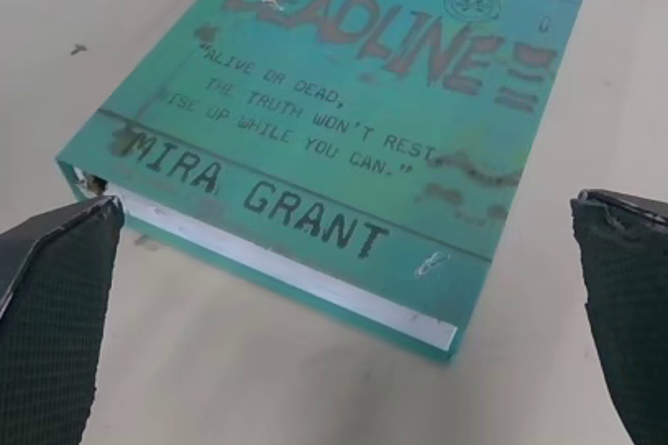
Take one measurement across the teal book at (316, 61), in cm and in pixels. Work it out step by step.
Physical span ≈ 16.0 cm
Endpoints: (187, 10), (530, 145)
Apparent span = sqrt((530 - 187)^2 + (145 - 10)^2) = 369 px
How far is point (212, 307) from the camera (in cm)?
24.6
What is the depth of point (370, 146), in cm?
24.6
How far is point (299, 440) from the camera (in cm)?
21.4
